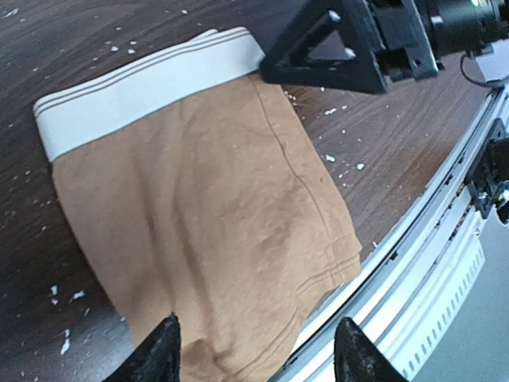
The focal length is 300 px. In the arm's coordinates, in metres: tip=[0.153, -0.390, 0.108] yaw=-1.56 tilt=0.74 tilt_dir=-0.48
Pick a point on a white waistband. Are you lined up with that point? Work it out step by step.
White waistband: pixel (75, 116)
Going straight down, the gripper lands at: (202, 293)
Gap right in the picture ~ -0.084 m
Gap up in the picture ~ 0.103 m
Picture right, in the arm's axes = (cos(yaw), sin(yaw)) = (cos(-1.56), sin(-1.56)) = (0.011, -1.000)
Picture up, in the arm's axes = (-sin(yaw), cos(yaw)) = (1.000, 0.011)
Move = gap right * picture right + gap up * picture up = -0.084 * (0.011, -1.000) + 0.103 * (1.000, 0.011) = (0.102, 0.085) m
New position = tip + move = (0.153, -0.390) + (0.102, 0.085) = (0.255, -0.305) m
Distance to move = sqrt(0.102**2 + 0.085**2) = 0.133 m
Lined up (within 0.02 m)? 0.133 >= 0.02, so no
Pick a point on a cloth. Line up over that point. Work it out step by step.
Cloth: pixel (207, 214)
Going straight down, the gripper lands at: (202, 293)
Gap right in the picture ~ 0.003 m
Gap up in the picture ~ 0.047 m
Picture right, in the arm's axes = (cos(yaw), sin(yaw)) = (cos(-1.56), sin(-1.56)) = (0.011, -1.000)
Picture up, in the arm's axes = (-sin(yaw), cos(yaw)) = (1.000, 0.011)
Move = gap right * picture right + gap up * picture up = 0.003 * (0.011, -1.000) + 0.047 * (1.000, 0.011) = (0.047, -0.002) m
New position = tip + move = (0.153, -0.390) + (0.047, -0.002) = (0.200, -0.392) m
Distance to move = sqrt(0.047**2 + (-0.002)**2) = 0.047 m
Lined up before moving (within 0.02 m)? 0.047 >= 0.02, so no
